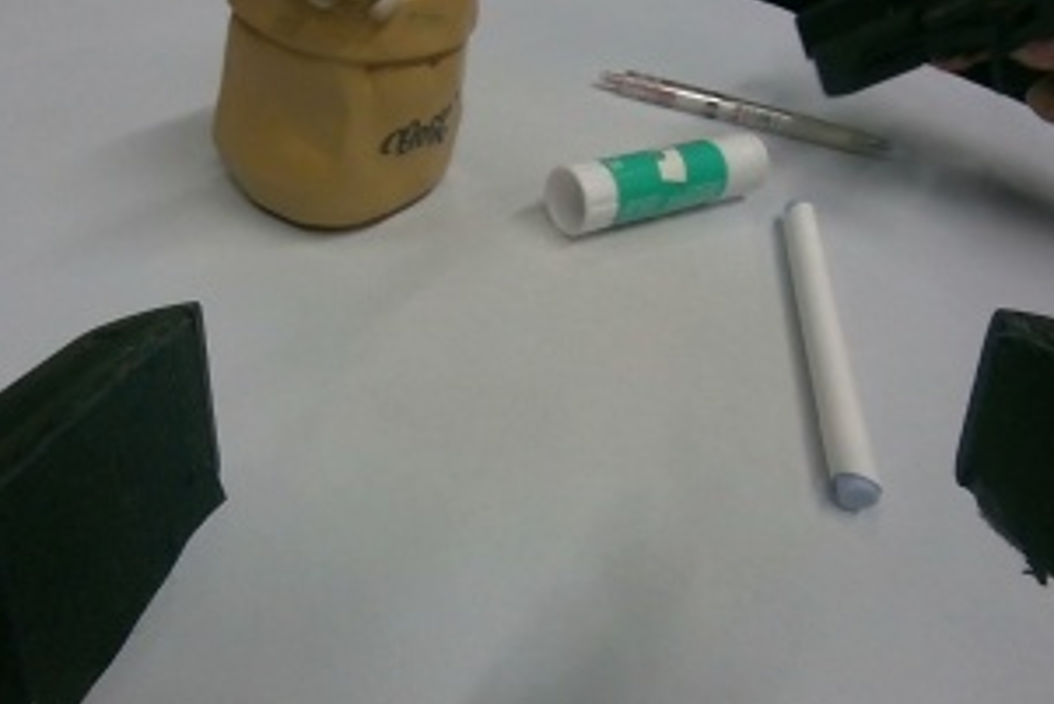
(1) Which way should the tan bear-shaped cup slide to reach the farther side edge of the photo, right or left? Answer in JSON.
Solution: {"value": "right"}
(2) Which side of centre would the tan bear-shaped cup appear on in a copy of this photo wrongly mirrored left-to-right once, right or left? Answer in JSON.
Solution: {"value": "right"}
